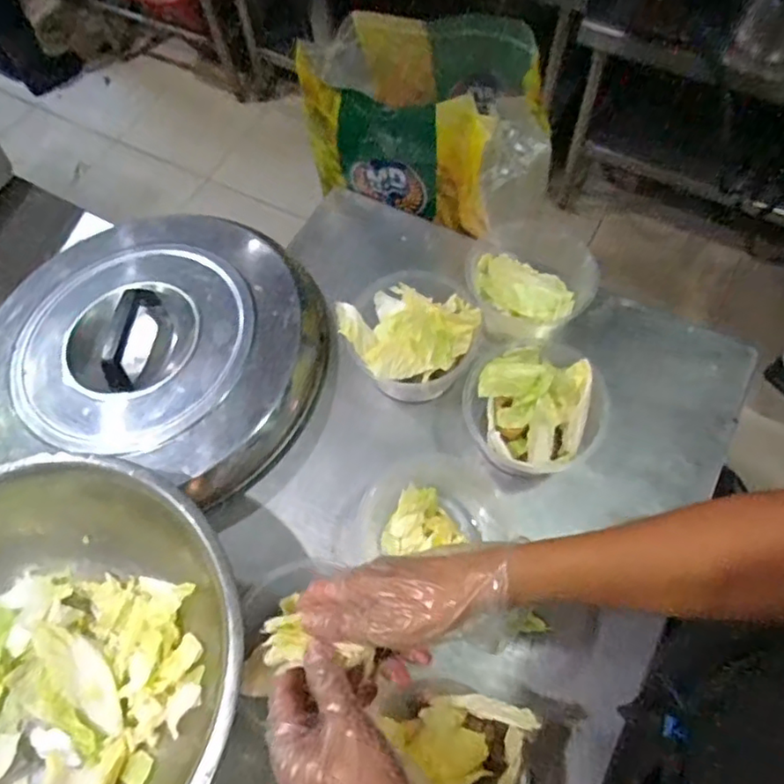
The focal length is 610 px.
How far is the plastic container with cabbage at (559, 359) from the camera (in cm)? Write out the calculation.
Edge pixels: (461, 407), (608, 407)
True size ≈ 15.9 cm
Size in pixels = 608 − 461 = 147 px
Distance from the camera = focal length × true size ÷ size in pixels = 610 × 15.9 ÷ 147 = 66.0 cm
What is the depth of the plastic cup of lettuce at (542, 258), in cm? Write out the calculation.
Edge pixels: (466, 280), (599, 280)
True size ≈ 16.0 cm
Size in pixels = 599 − 466 = 133 px
Distance from the camera = focal length × true size ÷ size in pixels = 610 × 16.0 ÷ 133 = 73.4 cm
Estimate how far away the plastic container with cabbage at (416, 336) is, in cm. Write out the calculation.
Edge pixels: (373, 283), (447, 390)
True size ≈ 14.7 cm
Size in pixels = √((447 − 373)² + (390 − 283)²) = 130 px
Distance from the camera = focal length × true size ÷ size in pixels = 610 × 14.7 ÷ 130 = 69.0 cm
